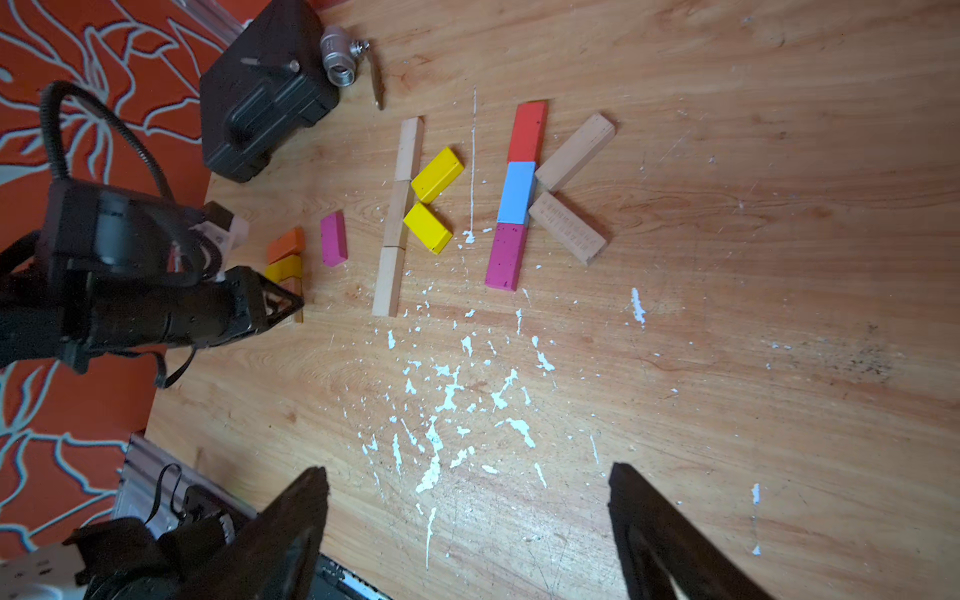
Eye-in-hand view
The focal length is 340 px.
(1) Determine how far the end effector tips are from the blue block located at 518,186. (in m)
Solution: Roughly 0.288 m.
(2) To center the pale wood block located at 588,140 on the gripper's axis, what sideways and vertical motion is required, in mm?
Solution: Right by 108 mm, up by 66 mm.
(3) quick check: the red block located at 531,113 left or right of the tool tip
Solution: Right.
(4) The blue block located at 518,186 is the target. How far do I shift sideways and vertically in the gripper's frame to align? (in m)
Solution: Right by 0.046 m, up by 0.027 m.
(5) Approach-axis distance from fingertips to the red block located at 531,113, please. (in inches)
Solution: Roughly 12.7 in.
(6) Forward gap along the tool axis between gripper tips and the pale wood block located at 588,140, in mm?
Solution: Roughly 278 mm.
